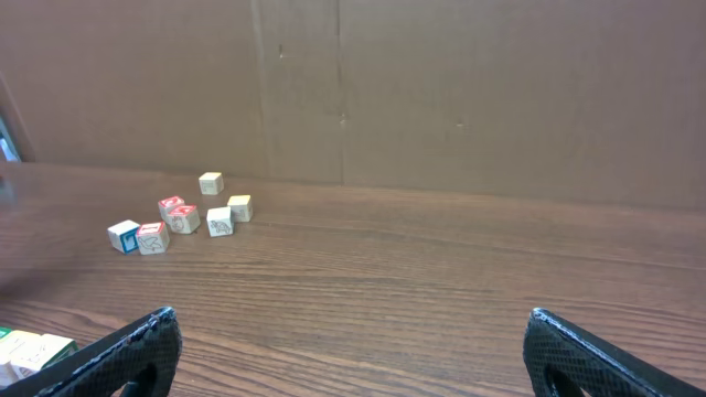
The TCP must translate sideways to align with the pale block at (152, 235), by 25.3 cm left.
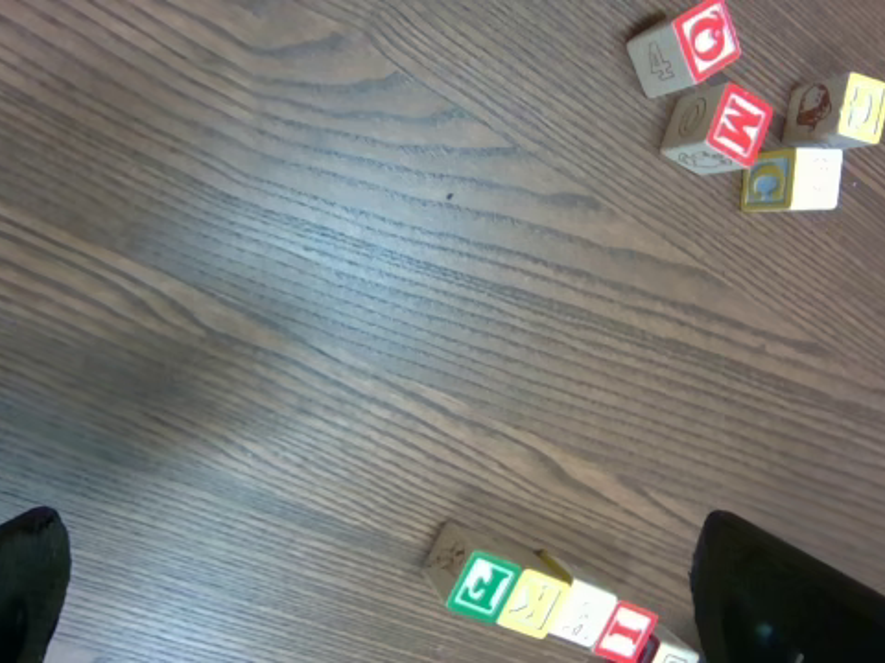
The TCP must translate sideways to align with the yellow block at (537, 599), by 7.8 cm right.
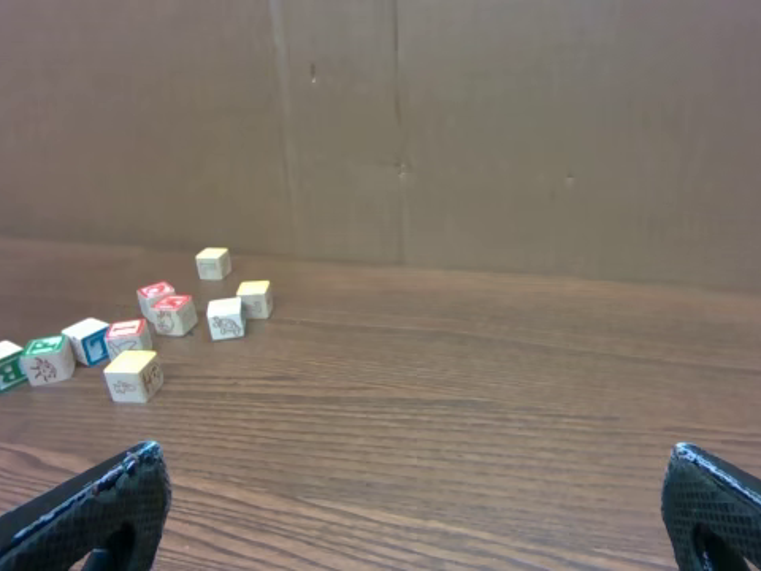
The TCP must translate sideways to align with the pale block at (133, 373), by 21.9 cm left.
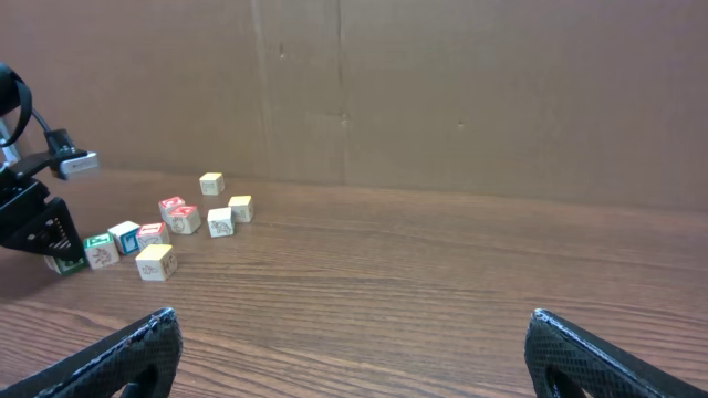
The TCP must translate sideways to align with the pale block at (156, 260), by 21.9 cm left.
